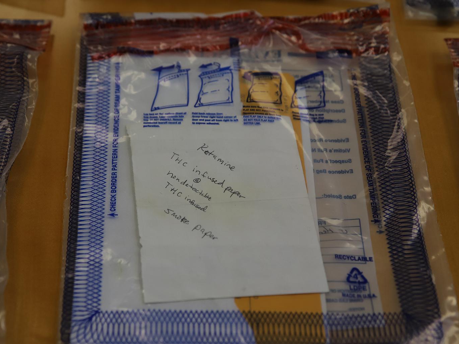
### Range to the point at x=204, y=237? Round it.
Along the camera's viewing axis, the point at x=204, y=237 is 0.45 m out.

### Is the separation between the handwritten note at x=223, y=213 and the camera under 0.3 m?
no

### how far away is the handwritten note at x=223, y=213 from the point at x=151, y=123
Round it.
The distance separating the point at x=151, y=123 and the handwritten note at x=223, y=213 is roughly 0.10 m.

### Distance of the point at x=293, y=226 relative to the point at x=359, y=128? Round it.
The Euclidean distance from the point at x=359, y=128 to the point at x=293, y=226 measures 0.10 m.

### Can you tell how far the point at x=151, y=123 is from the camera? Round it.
Judging by eye, the point at x=151, y=123 is 0.49 m from the camera.

